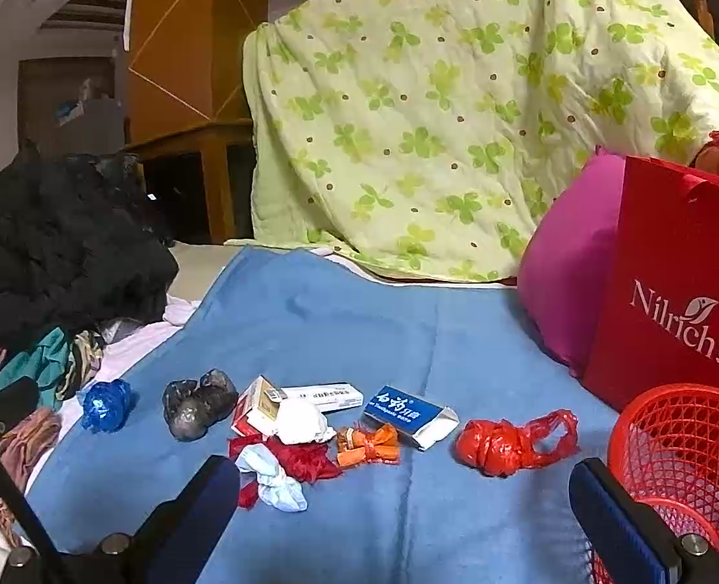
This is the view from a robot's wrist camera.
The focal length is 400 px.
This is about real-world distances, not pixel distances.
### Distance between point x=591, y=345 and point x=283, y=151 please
104.8 centimetres.

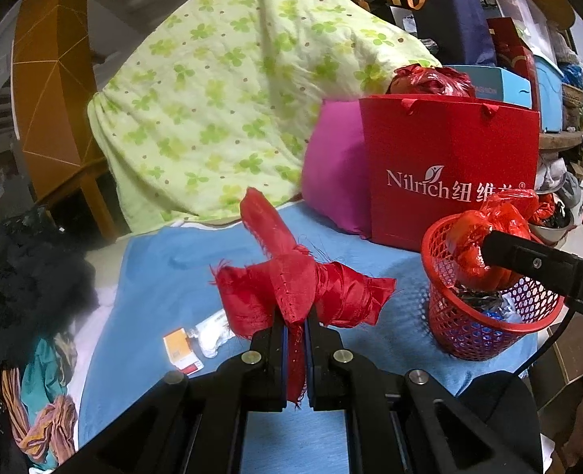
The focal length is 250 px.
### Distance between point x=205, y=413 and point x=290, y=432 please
28.5 centimetres.

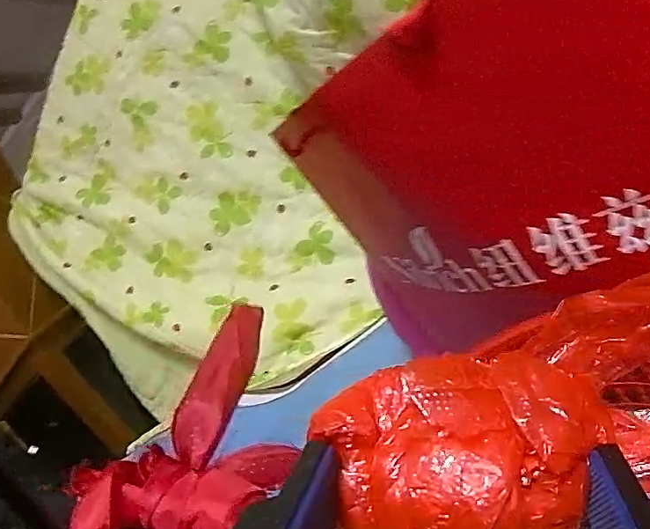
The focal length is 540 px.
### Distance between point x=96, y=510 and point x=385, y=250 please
30.0 centimetres.

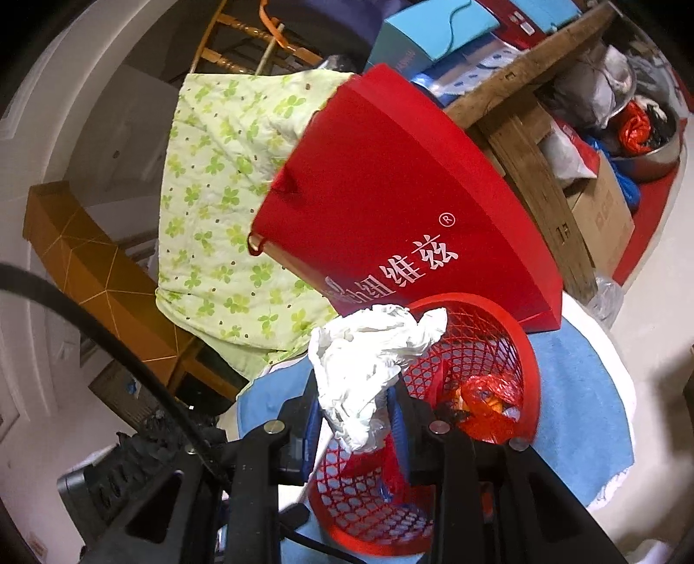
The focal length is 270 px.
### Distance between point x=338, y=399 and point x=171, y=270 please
149.7 centimetres.

